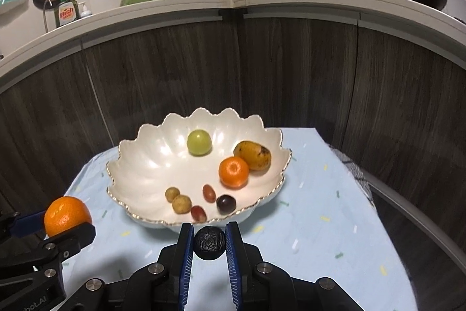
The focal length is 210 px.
Could you tell me the width of the green fruit at (199, 140)?
(a) 4.5 cm
(b) 8.2 cm
(a)
Between the green fruit at (199, 140) and the scalloped white bowl at (152, 163), how far is it?
(a) 92.0 cm
(b) 9.7 cm
(c) 20.6 cm
(d) 43.5 cm
(b)
hey which is further back, the green fruit at (199, 140) or the dark wrinkled fruit at (225, 201)
(a) the green fruit
(b) the dark wrinkled fruit
(a)
